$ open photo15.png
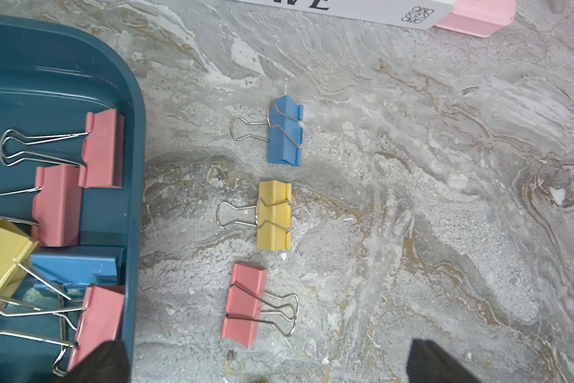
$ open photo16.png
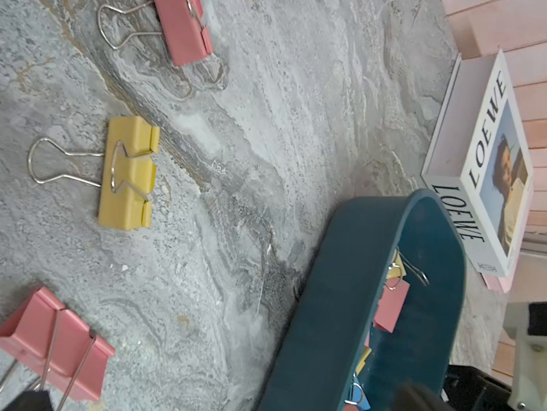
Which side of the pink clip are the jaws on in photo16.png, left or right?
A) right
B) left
A
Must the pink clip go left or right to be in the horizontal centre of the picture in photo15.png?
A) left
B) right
B
